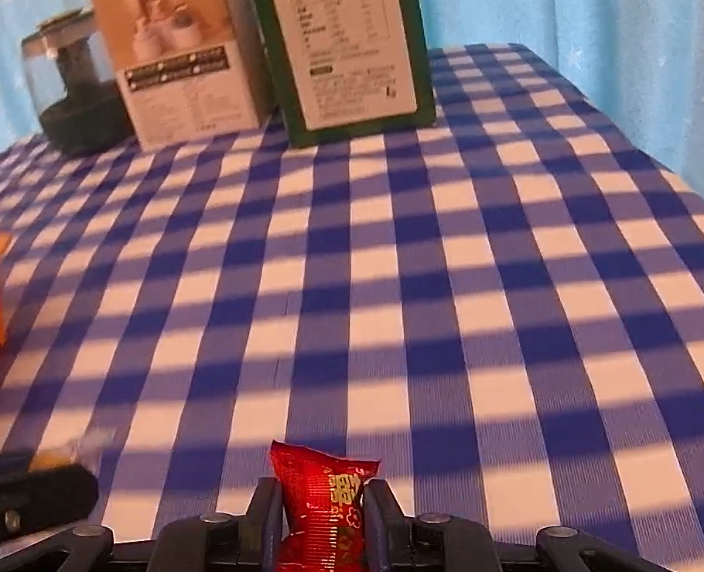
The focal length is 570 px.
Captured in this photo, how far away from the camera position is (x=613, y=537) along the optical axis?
0.603 ft

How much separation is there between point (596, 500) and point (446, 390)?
0.085 meters

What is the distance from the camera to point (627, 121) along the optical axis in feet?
2.386

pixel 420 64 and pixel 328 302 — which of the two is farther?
pixel 420 64

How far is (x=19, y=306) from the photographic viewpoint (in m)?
0.378

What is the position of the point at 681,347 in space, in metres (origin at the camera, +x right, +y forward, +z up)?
(0.161, 0.248, -0.025)

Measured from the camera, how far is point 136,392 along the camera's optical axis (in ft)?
0.949

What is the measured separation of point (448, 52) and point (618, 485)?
0.591 metres

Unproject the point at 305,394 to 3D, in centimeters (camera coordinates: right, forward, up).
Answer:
(-2.2, 26.8, -5.1)

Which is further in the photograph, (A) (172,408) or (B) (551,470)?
(A) (172,408)

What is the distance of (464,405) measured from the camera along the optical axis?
0.247 m

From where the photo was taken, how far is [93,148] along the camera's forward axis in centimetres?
59.8

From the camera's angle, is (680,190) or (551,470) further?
(680,190)

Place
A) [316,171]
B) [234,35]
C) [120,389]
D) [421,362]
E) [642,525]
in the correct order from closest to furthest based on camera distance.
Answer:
[642,525] < [421,362] < [120,389] < [316,171] < [234,35]

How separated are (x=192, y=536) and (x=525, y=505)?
158 millimetres

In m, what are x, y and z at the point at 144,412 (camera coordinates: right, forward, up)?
(-0.106, 0.276, -0.063)

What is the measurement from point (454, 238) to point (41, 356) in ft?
0.880

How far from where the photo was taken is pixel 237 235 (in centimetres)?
38.7

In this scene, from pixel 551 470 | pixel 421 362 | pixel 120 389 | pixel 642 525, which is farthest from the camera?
pixel 120 389

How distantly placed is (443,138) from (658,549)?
34.7 centimetres

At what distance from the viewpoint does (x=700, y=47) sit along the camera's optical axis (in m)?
0.615

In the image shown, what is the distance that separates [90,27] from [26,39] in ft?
0.265

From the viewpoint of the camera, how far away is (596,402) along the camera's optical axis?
0.768 feet
